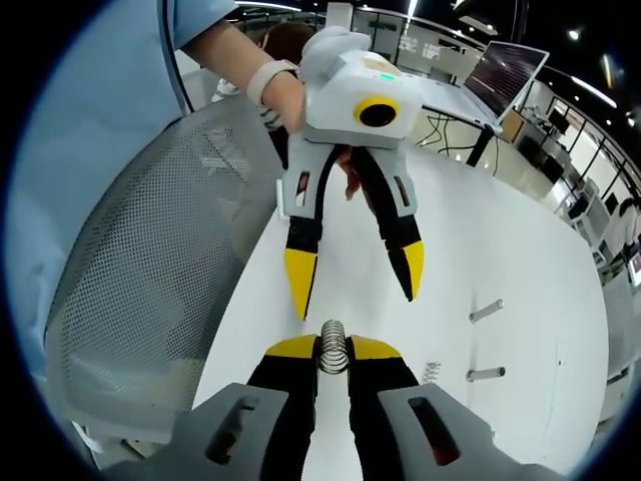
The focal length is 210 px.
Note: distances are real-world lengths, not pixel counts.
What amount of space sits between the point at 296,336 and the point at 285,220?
15.9 centimetres

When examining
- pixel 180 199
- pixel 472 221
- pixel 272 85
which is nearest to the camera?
pixel 272 85

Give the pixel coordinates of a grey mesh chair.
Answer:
[151,282]

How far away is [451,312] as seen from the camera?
233 mm

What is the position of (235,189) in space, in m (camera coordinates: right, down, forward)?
(-0.123, -0.075, 0.257)

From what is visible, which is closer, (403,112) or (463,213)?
(403,112)

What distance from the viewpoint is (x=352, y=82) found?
3.47 inches

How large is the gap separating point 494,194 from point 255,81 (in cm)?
53.0

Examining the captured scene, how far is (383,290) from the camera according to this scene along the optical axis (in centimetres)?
24.7

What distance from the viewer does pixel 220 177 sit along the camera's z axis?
23.4cm

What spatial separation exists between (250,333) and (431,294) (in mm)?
223

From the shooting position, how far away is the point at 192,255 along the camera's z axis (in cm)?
21.1

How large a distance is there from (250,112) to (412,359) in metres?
0.381

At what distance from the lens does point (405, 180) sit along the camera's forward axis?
161 mm

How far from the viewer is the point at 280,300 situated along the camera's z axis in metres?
0.232

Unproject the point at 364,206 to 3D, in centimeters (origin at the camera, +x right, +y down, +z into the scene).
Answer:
(5.5, -6.0, 32.1)

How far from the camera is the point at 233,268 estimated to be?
0.265m

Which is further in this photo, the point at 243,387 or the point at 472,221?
the point at 472,221
